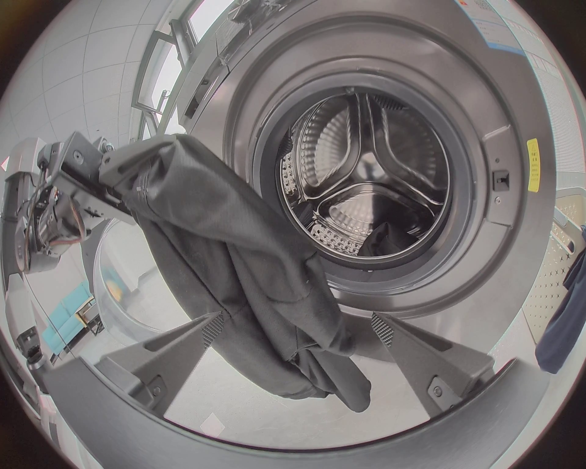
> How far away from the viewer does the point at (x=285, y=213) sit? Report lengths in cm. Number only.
33.4
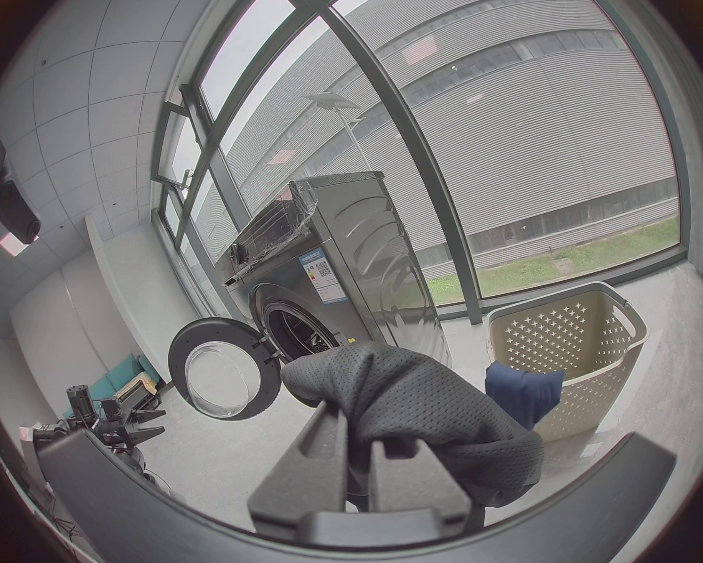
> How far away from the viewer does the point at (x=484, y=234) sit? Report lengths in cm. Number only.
83.9
